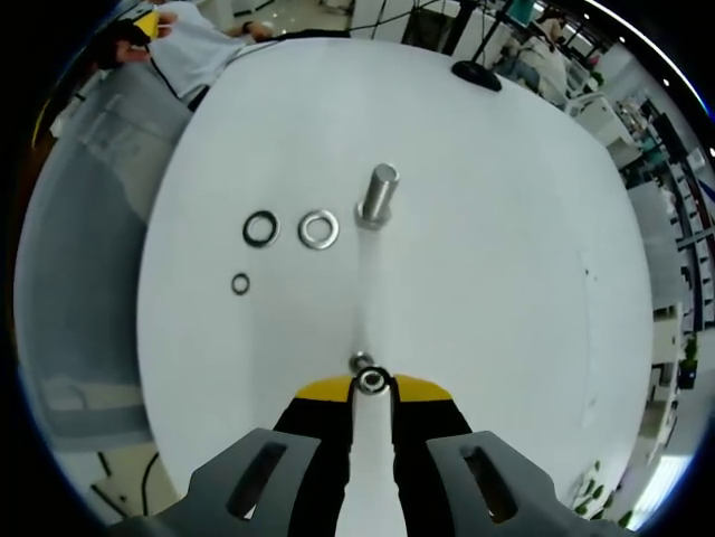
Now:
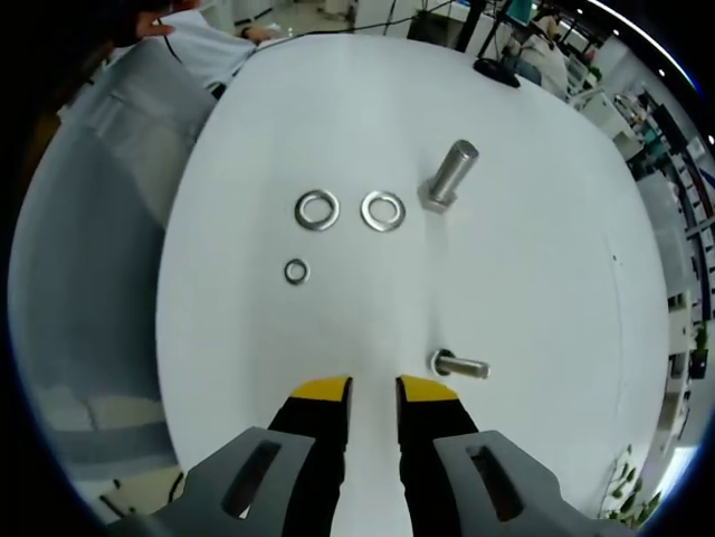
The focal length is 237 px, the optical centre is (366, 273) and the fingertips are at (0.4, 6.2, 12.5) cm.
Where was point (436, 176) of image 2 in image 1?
[365, 197]
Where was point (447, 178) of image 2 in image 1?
[376, 199]
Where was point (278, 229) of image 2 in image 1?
[228, 246]
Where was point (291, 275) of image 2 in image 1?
[237, 287]
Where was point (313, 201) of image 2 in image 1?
[259, 221]
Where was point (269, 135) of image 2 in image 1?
[229, 155]
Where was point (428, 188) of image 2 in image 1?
[361, 208]
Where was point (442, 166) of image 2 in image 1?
[369, 188]
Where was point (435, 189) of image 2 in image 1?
[367, 209]
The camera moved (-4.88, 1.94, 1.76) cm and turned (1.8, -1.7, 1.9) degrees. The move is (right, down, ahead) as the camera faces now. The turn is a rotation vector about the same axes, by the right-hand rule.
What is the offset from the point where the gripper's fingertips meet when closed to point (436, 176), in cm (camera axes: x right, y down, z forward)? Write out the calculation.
In image 1: (365, 197)
Lens distortion: too large to triangulate
Depth by eye: about 16.4 cm
Right of the camera: about 5.3 cm
Down from the camera: about -7.4 cm
Offset = (right, down, depth) - fingertips = (5.3, -7.4, 16.4) - (0.4, 6.2, 12.5) = (4.9, -13.6, 3.9) cm
Between the fingers? no
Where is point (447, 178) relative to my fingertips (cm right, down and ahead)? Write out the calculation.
In image 1: (376, 199)
Lens distortion: too large to triangulate
Depth by eye: about 15.4 cm
Right of the camera: about 5.8 cm
Down from the camera: about -6.8 cm
Offset = (right, down, depth) - fingertips = (5.8, -6.8, 15.4) - (0.4, 6.2, 12.5) = (5.4, -13.0, 2.9) cm
Between the fingers? no
